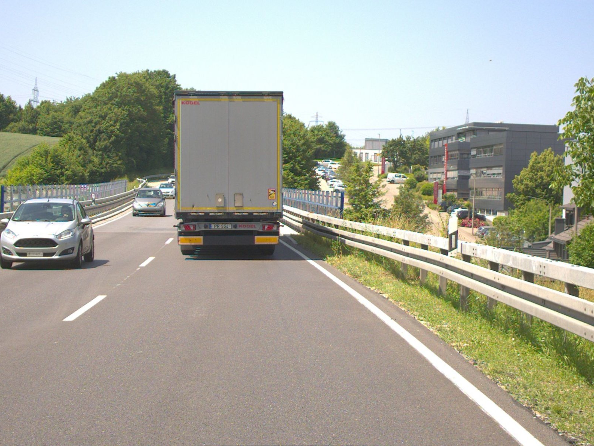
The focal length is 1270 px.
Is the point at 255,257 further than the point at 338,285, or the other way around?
the point at 255,257

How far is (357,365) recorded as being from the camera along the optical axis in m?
11.7

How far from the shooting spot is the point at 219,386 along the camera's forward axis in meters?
10.3

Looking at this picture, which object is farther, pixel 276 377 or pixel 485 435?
pixel 276 377

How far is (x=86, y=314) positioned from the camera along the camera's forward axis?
16503 millimetres

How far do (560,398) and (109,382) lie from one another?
3636mm

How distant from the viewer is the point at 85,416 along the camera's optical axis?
891cm

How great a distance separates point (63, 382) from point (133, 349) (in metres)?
2.22

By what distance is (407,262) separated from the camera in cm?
2475

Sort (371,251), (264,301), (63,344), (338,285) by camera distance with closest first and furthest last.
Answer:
(63,344)
(264,301)
(338,285)
(371,251)

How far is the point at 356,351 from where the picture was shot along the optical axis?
1276cm

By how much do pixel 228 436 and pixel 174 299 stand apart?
421 inches

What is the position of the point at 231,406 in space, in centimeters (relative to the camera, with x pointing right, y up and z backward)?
(-49, -135, -947)

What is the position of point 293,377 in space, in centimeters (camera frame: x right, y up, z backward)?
(-3, -130, -1082)

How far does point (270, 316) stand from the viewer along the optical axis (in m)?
16.4

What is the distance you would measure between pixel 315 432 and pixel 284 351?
4290 mm

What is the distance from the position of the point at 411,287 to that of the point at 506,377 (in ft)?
32.8

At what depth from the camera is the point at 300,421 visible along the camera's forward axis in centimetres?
879

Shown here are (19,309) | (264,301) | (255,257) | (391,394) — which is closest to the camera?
(391,394)

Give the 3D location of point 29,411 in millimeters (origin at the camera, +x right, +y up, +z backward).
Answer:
(-1912, -1336, -9082)

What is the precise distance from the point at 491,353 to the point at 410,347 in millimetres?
999

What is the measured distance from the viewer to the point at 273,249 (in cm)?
3174

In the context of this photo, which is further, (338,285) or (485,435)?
(338,285)
